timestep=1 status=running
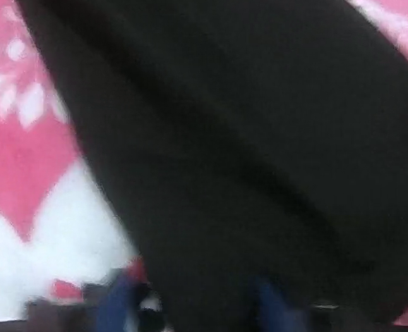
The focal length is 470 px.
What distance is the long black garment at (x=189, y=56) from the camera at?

around 22.6 cm

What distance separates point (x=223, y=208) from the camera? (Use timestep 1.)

around 18.2 cm

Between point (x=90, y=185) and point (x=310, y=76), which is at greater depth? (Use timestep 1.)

point (x=310, y=76)

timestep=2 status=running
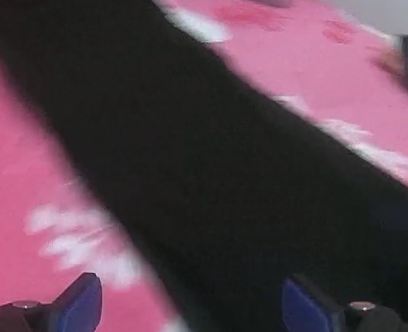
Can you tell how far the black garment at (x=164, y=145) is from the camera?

around 30.6 cm

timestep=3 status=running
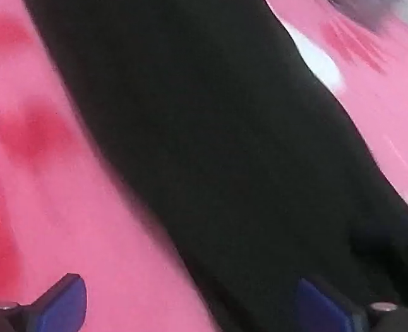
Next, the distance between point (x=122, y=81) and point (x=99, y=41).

around 4.1 cm

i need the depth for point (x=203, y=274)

around 20.7 cm

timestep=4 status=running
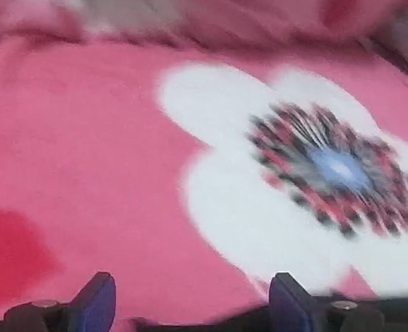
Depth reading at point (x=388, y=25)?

around 49.9 cm

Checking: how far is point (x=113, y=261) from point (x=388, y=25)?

around 44.4 cm

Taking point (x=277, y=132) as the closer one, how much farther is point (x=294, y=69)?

around 8.8 cm

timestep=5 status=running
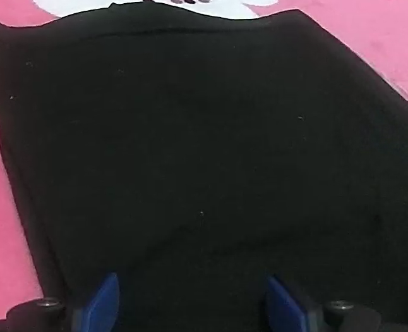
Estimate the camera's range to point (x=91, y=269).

around 15.2 cm

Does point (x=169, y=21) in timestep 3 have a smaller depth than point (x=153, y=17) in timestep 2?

yes

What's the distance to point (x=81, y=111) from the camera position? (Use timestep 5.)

around 20.8 cm

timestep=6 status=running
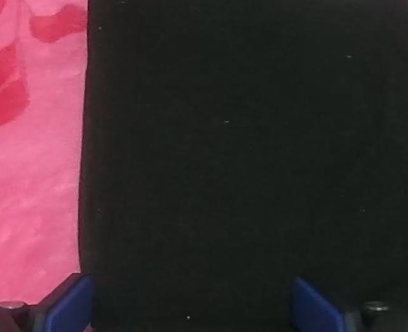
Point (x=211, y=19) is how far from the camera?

around 26.5 cm

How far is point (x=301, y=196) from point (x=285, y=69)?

around 8.1 cm

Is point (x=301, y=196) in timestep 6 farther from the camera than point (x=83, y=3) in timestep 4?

no

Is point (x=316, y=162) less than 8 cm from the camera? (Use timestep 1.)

no

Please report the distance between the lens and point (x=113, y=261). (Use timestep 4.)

around 19.3 cm

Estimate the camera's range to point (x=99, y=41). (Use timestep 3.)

around 28.6 cm

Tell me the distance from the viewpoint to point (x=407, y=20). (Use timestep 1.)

around 34.7 cm

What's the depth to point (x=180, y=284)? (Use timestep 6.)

around 15.6 cm

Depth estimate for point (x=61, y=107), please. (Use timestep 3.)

around 25.7 cm

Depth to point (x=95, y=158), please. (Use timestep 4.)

around 23.8 cm

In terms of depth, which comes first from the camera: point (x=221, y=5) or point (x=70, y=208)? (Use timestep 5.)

point (x=70, y=208)

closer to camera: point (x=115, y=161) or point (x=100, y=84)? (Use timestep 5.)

point (x=115, y=161)

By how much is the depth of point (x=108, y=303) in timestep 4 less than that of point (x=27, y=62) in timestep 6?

13.4 cm

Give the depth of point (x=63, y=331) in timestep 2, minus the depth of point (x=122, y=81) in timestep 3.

-16.7 cm

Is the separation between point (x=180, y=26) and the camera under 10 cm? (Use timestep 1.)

no

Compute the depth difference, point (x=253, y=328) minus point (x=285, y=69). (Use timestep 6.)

around -9.4 cm

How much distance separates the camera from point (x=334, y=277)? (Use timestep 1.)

around 17.3 cm

